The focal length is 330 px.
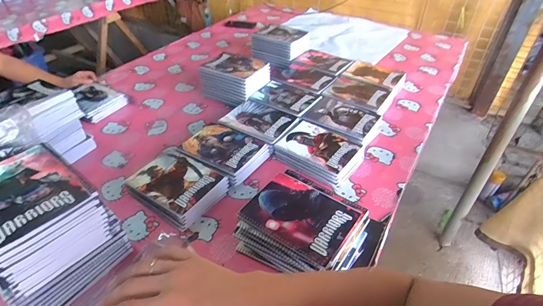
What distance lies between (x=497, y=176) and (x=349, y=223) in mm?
1980

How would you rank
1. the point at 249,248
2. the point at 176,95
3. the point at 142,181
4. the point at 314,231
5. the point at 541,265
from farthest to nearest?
the point at 541,265 > the point at 176,95 > the point at 142,181 > the point at 249,248 > the point at 314,231

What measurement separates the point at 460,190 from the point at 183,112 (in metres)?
2.03

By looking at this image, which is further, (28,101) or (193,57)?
(193,57)

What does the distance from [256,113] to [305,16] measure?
41.05 inches

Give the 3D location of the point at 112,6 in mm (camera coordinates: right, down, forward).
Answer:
(-1159, -1067, 2368)

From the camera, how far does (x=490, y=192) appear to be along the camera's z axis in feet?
7.13

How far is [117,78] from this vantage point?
1.34m

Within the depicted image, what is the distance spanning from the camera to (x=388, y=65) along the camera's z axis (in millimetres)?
1502

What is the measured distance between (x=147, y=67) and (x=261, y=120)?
709mm

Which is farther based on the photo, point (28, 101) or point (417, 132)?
point (417, 132)

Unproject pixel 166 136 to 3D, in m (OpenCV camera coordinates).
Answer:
(-0.340, -0.055, 1.056)

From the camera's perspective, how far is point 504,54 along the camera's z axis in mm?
2076

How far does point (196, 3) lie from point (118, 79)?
4.330 feet

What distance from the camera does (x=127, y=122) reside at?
43.65 inches

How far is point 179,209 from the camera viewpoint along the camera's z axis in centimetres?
72.9

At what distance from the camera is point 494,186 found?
7.017ft

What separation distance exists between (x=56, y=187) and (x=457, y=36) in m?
2.41

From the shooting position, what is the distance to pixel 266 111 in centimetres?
105.7

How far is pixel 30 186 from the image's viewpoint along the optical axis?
537mm

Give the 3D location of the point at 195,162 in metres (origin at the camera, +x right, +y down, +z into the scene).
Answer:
(-0.200, 0.024, 0.853)

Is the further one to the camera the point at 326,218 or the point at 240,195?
the point at 240,195

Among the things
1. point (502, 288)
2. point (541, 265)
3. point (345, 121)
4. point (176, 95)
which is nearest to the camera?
point (345, 121)
